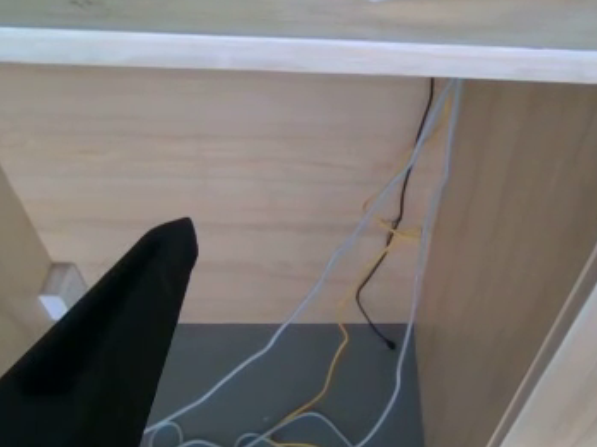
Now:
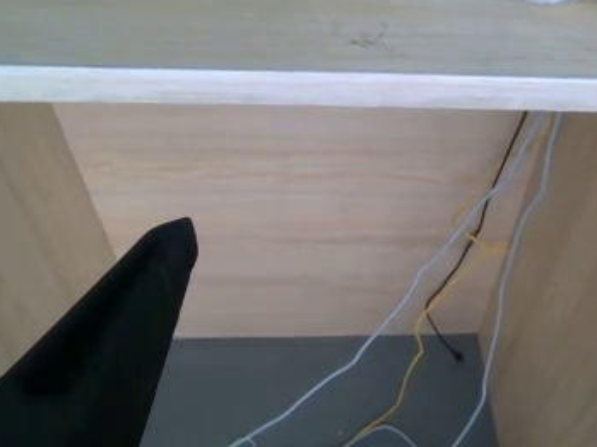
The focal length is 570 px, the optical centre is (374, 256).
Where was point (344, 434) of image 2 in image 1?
[270, 419]
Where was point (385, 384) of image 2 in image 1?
[315, 371]
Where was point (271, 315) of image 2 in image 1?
[203, 301]
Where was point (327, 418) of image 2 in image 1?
[254, 404]
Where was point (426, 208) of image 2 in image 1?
[345, 194]
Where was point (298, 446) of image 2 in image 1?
[222, 430]
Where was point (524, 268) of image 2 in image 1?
[439, 255]
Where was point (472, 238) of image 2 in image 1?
[394, 226]
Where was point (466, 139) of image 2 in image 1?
[376, 125]
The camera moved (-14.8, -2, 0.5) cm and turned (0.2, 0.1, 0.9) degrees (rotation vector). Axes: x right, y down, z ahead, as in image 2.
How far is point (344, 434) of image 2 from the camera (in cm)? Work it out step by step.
Same point in image 1: (270, 419)
Lens distortion: small
Without the rotation = (270, 419) rotated by (-0.2, -0.1, -0.9) degrees = (271, 423)
Parallax in x = 271 - 344 = -73 px
Pixels from centre = 271 - 374 = -103 px
Depth = (focal length * move right - pixels from centre * move ahead) / parallax = (570 * (-14.8) - (-103) * 0.5) / (-73) = (-8436 - (-51.5)) / (-73) = -8384.5 / (-73) = 114.9 cm
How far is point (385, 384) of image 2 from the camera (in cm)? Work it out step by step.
Same point in image 1: (315, 371)
Lens distortion: small
Without the rotation = (315, 371) rotated by (-0.2, -0.1, -0.9) degrees = (316, 374)
Parallax in x = 316 - 385 = -69 px
Pixels from centre = 316 - 374 = -58 px
Depth = (focal length * move right - pixels from centre * move ahead) / parallax = (570 * (-14.8) - (-58) * 0.5) / (-69) = (-8436 - (-29)) / (-69) = -8407 / (-69) = 121.8 cm
